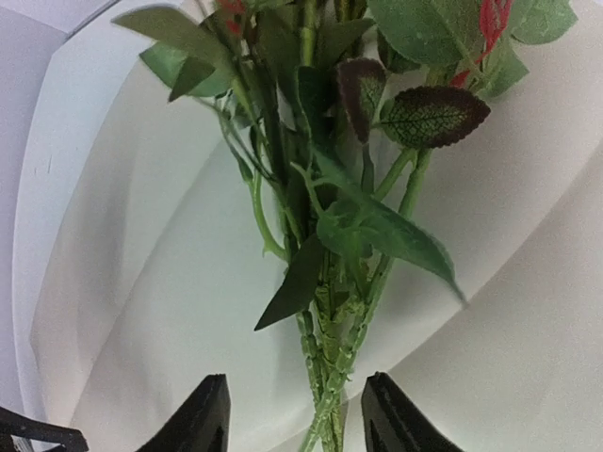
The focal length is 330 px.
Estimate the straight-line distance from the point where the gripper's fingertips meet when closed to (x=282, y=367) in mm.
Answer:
45

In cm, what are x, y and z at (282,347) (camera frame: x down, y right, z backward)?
(5.3, -0.6, -13.7)

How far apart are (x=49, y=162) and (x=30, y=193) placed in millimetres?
79

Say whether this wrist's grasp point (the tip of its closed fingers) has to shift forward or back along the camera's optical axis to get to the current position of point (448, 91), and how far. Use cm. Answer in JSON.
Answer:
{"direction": "back", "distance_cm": 2.3}

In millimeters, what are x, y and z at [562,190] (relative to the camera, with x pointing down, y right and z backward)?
(-13, 96, -88)

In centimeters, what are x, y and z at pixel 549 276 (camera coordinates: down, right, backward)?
(1.7, 9.0, -8.9)

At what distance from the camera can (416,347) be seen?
4.34 inches

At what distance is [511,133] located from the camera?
9.9cm

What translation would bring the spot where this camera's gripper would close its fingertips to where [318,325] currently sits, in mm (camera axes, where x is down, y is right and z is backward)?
(-16, 6, -19)

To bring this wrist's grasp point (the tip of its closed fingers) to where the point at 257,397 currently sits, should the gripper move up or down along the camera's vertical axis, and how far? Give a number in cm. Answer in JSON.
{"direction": "down", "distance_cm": 3.1}

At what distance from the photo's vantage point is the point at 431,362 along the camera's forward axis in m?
0.11

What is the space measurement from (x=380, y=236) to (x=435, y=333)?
0.05 meters

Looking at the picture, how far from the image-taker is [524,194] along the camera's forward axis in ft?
0.31

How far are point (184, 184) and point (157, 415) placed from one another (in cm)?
15.1

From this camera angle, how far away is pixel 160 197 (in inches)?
7.23

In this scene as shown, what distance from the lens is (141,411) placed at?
0.607ft

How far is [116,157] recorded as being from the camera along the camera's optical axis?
0.22 m

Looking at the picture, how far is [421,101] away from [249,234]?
3.90 inches

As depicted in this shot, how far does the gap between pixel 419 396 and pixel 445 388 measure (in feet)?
0.04

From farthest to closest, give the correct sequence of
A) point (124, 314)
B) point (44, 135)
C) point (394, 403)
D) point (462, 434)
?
point (44, 135) → point (124, 314) → point (462, 434) → point (394, 403)

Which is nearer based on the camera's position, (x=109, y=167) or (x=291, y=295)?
(x=291, y=295)

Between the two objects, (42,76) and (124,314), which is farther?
(42,76)

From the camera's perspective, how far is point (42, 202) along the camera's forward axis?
30.0 cm

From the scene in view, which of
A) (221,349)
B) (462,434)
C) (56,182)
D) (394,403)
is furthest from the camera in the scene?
(56,182)

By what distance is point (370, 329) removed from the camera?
0.12 m

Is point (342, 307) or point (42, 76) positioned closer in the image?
point (342, 307)

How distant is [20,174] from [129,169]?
14.28 inches
